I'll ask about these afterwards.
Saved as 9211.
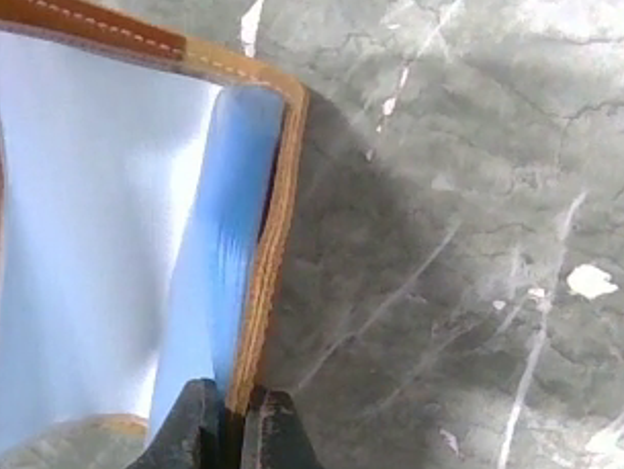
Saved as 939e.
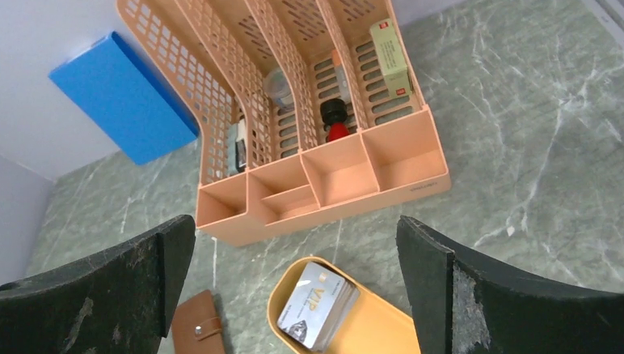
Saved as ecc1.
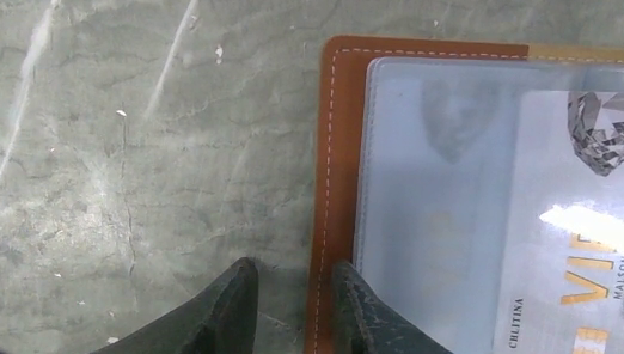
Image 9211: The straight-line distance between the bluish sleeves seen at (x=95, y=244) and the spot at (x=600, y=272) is 10.7 cm.
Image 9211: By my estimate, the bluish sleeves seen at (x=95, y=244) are 19.8 cm from the camera.
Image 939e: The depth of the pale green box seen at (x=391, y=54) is 50.6 cm.
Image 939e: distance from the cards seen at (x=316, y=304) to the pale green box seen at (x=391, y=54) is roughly 35.4 cm
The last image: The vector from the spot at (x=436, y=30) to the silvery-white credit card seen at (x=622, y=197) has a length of 6.9 cm.
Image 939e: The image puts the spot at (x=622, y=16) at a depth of 45.5 cm.
